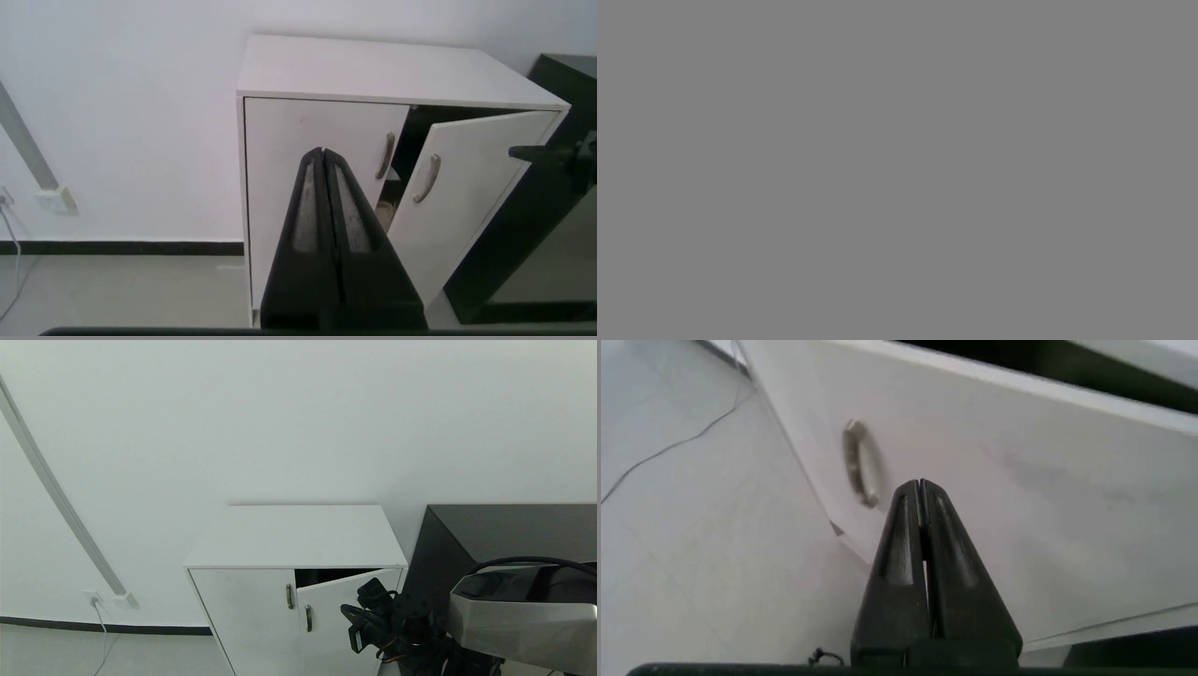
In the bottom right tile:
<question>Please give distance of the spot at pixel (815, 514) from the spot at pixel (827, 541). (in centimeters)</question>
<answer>9.0 cm</answer>
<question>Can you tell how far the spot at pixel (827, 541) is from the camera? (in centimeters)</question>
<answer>89.1 cm</answer>
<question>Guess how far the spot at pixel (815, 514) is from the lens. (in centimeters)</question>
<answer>92.2 cm</answer>
